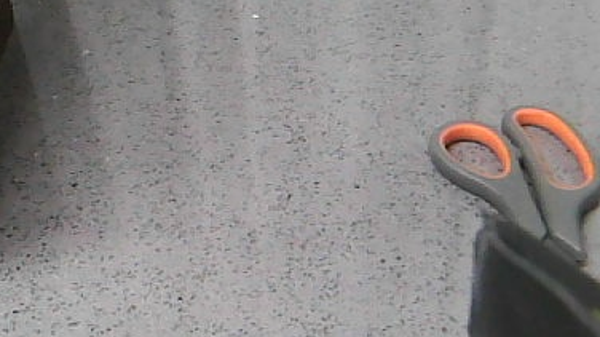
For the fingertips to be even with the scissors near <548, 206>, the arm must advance 21.6 cm.
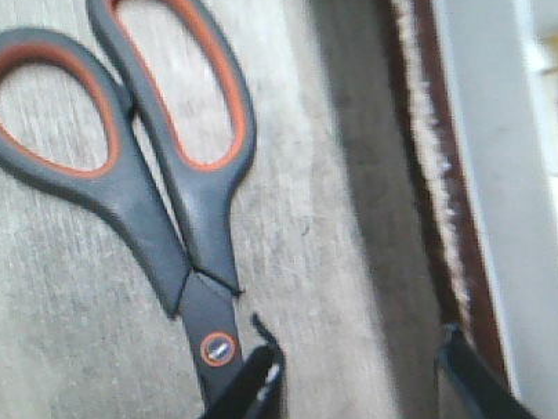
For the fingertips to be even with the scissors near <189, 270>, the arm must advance 8.7 cm.
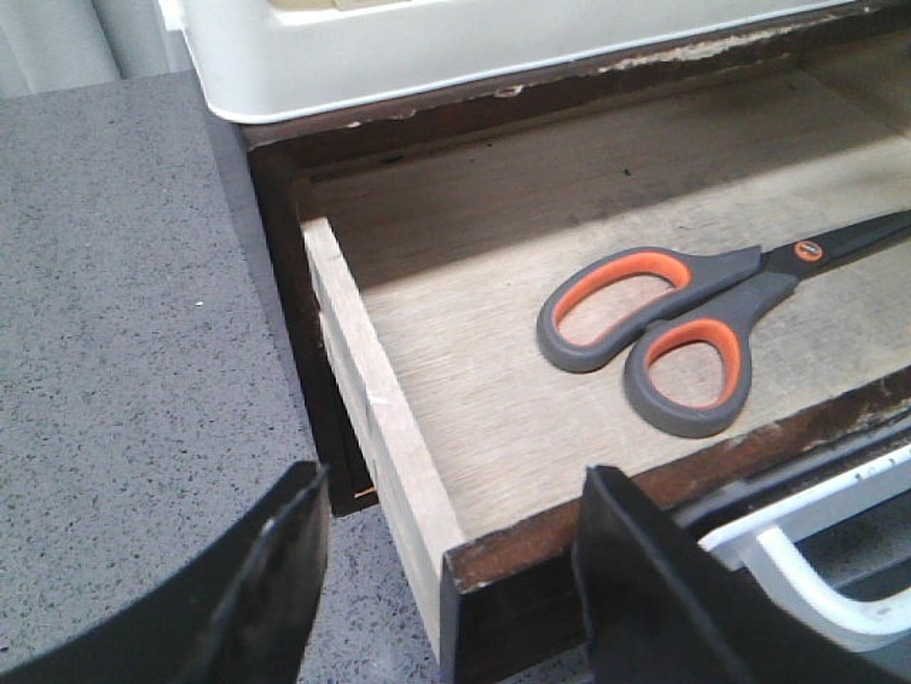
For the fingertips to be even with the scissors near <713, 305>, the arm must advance 14.5 cm.
